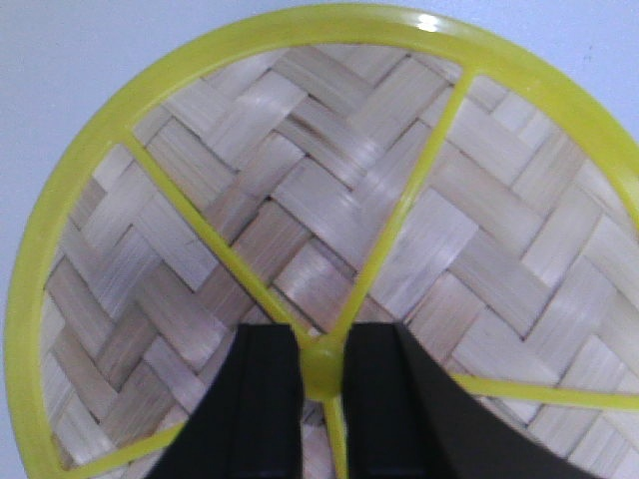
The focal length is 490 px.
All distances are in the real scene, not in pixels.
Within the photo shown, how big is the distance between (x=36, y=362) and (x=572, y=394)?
157 millimetres

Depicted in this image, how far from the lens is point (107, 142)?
0.525ft

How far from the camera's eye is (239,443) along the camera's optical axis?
0.254 feet

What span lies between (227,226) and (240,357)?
0.052m

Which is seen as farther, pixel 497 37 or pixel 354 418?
pixel 497 37

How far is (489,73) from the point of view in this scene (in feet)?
0.529

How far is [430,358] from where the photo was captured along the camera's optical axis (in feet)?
0.311

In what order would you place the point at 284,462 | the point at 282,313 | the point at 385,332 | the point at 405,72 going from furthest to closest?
the point at 405,72 > the point at 282,313 > the point at 385,332 > the point at 284,462

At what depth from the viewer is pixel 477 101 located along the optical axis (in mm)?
159

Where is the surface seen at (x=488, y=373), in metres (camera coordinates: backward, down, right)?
(-0.135, 0.040, 0.047)

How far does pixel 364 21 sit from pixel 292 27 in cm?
2.4

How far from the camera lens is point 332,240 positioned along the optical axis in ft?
0.463

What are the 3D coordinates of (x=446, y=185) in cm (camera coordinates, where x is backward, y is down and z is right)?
(-15.0, -1.3, 4.0)

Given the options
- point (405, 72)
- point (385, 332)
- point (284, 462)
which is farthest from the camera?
point (405, 72)

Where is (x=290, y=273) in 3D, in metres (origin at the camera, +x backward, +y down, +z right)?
(-0.139, 0.013, -0.007)

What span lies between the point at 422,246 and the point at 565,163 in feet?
0.182

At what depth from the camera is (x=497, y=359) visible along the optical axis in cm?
13.7

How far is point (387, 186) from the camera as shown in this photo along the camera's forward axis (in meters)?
0.146

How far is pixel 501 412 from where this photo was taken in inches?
5.23

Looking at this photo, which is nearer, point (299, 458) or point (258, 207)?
point (299, 458)

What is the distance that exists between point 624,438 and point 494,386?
37 mm

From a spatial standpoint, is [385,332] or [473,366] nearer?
[385,332]
